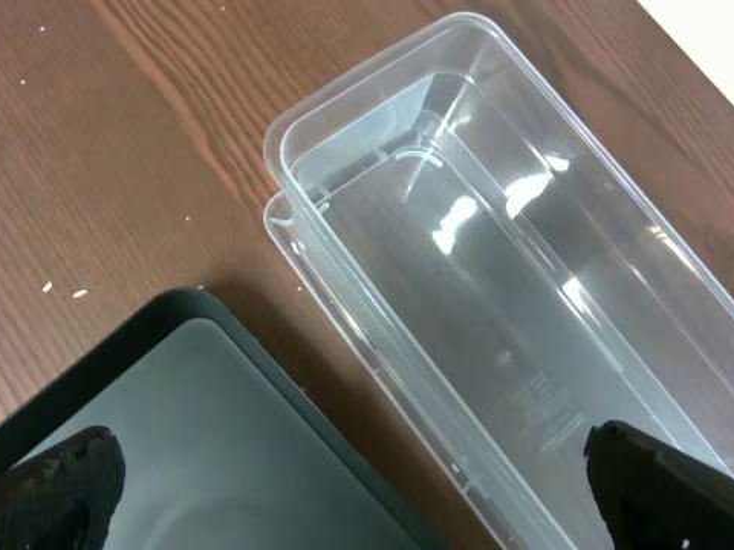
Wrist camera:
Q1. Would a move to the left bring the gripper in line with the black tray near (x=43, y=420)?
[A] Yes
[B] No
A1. A

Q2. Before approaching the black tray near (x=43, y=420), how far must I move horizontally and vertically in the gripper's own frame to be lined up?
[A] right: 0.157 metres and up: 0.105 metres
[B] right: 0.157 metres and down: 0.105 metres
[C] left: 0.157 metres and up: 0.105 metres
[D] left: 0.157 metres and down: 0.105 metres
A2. D

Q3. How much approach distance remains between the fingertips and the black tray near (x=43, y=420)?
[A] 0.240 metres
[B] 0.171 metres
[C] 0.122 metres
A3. C

